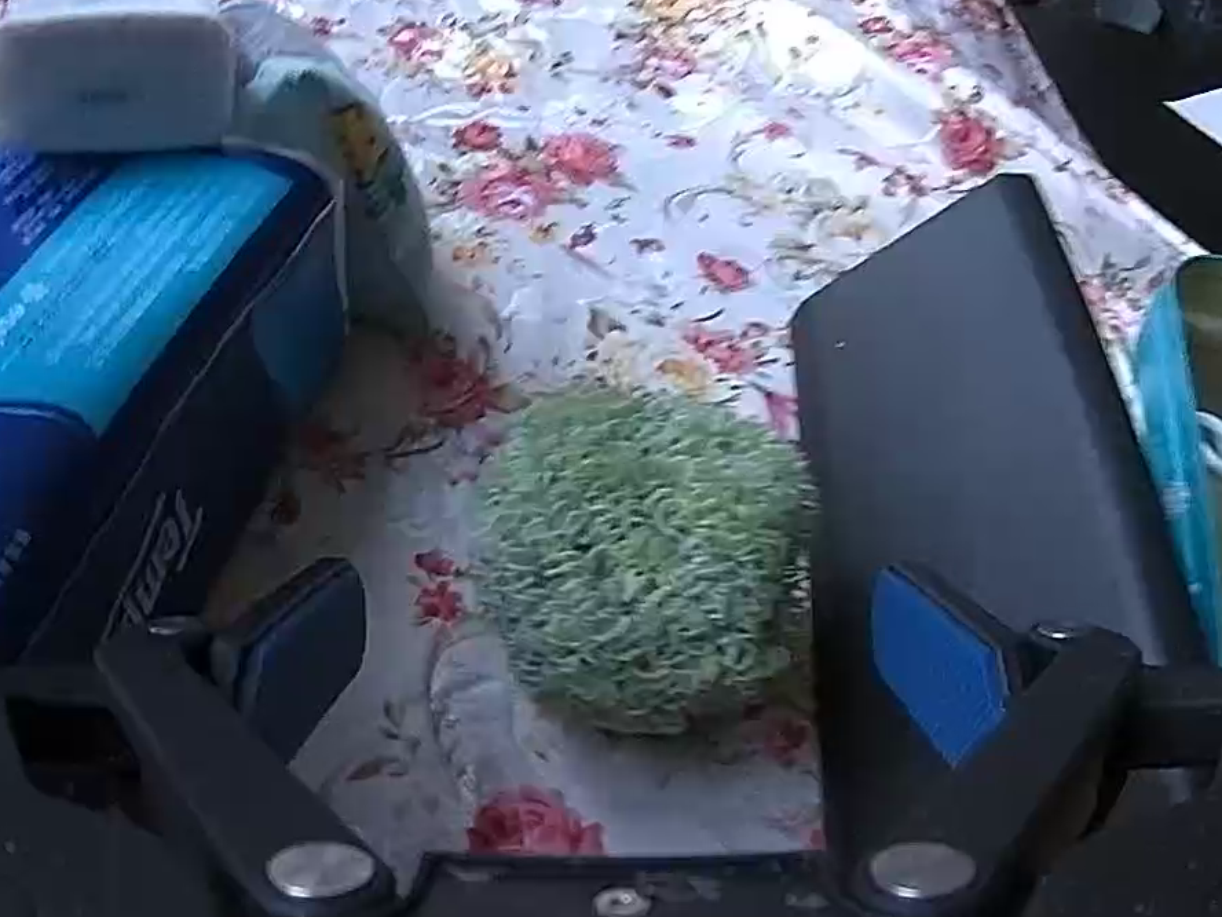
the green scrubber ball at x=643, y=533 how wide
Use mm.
It's about 50 mm across.
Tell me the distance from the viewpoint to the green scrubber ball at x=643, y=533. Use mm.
152 mm.
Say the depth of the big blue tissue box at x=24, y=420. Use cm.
Depth: 13.7 cm.
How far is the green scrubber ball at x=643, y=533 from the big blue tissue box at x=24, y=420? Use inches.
Around 3.8 in.
